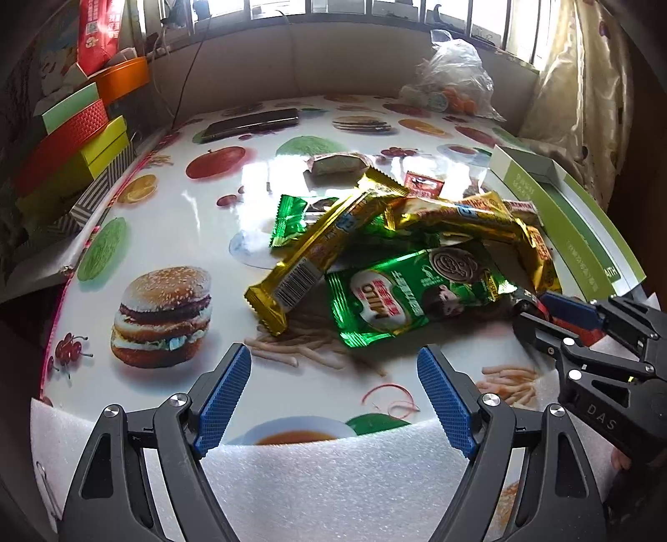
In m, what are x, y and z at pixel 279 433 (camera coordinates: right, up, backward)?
(-0.027, -0.079, -0.114)

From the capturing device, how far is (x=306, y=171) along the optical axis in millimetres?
252

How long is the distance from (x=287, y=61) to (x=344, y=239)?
55.2 centimetres

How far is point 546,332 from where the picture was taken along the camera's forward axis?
0.116 metres

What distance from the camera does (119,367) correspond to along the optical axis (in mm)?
127

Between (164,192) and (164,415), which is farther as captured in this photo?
(164,192)

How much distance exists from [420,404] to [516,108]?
895mm

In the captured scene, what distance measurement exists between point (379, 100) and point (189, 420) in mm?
605

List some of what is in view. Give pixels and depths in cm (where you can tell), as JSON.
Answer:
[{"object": "green Milo packet", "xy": [413, 296], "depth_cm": 14.6}, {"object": "curtain", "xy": [584, 84]}, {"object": "dark phone", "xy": [250, 121], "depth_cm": 34.9}, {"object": "open green box", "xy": [559, 209]}]

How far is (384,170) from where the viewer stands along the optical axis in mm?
254

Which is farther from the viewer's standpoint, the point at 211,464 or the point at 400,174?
the point at 400,174

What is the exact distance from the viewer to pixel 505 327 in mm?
146

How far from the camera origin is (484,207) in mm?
186

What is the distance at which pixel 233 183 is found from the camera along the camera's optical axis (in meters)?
0.243

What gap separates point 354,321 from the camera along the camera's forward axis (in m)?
0.143

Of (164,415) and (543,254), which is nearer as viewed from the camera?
(164,415)

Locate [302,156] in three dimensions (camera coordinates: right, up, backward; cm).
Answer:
(-3.4, 14.4, -27.3)

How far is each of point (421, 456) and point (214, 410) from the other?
0.101 m
